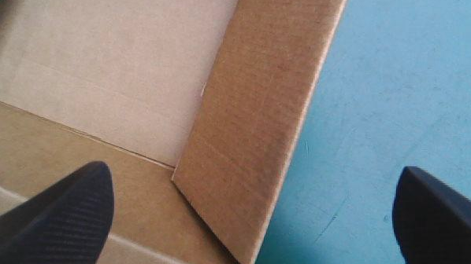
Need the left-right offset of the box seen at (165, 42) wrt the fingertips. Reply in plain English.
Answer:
The left-right offset of the box with respect to the end effector is 2.6 in to the left.
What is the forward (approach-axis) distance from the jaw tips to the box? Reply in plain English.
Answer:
The forward distance from the fingertips along the tool axis to the box is 7.2 in.
